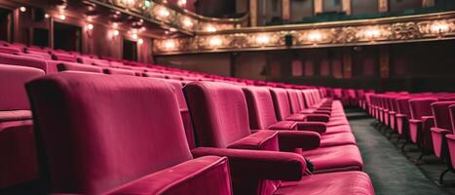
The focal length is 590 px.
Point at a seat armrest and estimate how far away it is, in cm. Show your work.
Position in the image: (259, 163)
Edges: (191, 152), (304, 170)
Size in pixels = √((304 - 191)² + (170 - 152)²) = 114 px
True size ≈ 45.4 cm
Depth = focal length × true size / size in pixels = 590 × 45.4 / 114 = 235.0 cm
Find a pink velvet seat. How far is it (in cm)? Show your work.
Position in the image: (234, 127)
Edges: (187, 101), (360, 168)
Size in pixels = √((360 - 187)² + (168 - 101)²) = 186 px
True size ≈ 87.6 cm
Depth = focal length × true size / size in pixels = 590 × 87.6 / 186 = 277.9 cm
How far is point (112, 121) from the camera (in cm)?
203.8
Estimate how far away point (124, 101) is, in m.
2.12
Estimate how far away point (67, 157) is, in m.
1.90
